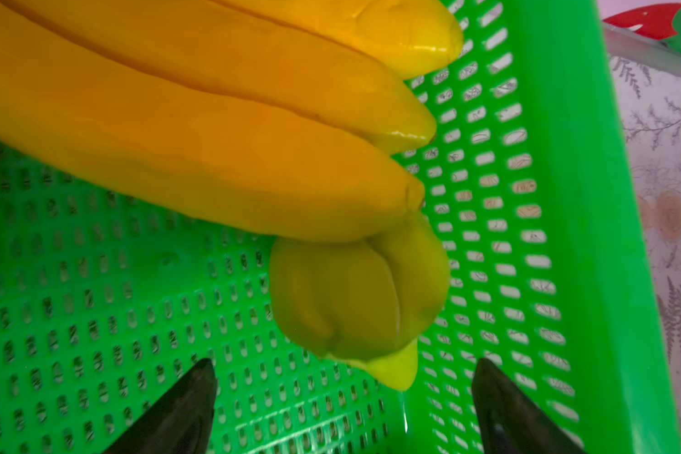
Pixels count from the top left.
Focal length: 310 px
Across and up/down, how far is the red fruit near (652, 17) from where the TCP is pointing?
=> right: 25.5 cm and up: 10.1 cm
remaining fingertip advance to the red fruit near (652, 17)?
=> around 22.3 cm
